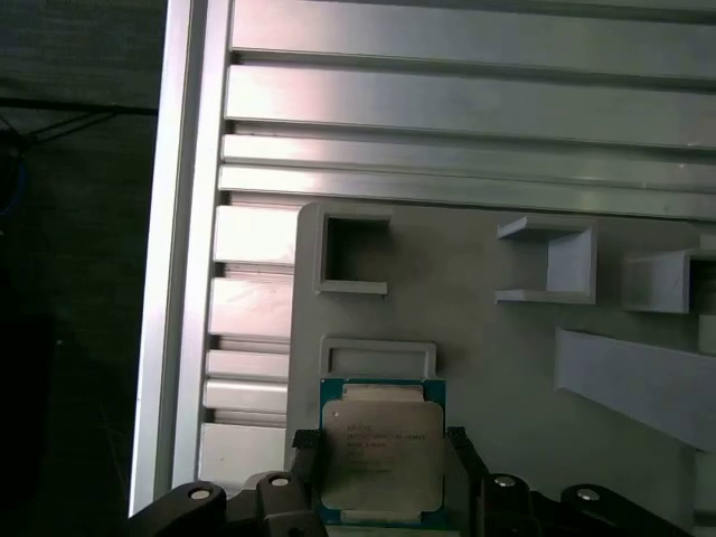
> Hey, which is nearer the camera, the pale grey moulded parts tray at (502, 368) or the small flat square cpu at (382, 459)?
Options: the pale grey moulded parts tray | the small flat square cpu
the small flat square cpu
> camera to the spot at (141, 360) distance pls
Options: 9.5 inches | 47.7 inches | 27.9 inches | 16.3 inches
9.5 inches
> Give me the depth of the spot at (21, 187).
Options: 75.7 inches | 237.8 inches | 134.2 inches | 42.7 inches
42.7 inches
